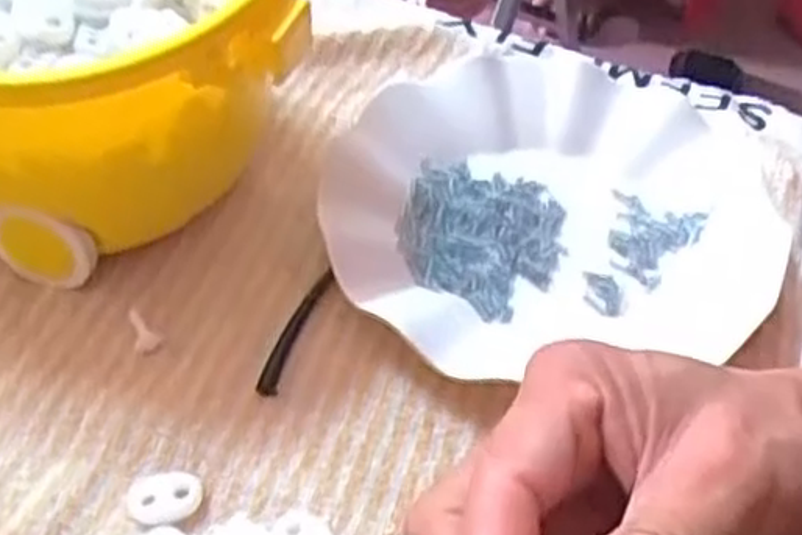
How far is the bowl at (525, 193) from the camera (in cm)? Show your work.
Edge pixels: (317, 222), (792, 225)
Real size ≈ 20.1 cm
Apparent size = √((792 - 317)² + (225 - 222)²) = 475 px
Focal length ≈ 990 px
Depth = focal length · real size / apparent size = 990 · 20.1 / 475 = 41.9 cm
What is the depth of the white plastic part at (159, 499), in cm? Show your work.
Edge pixels: (125, 498), (204, 498)
Real size ≈ 2.5 cm
Apparent size = 204 - 125 = 79 px
Depth = focal length · real size / apparent size = 990 · 2.5 / 79 = 31.3 cm
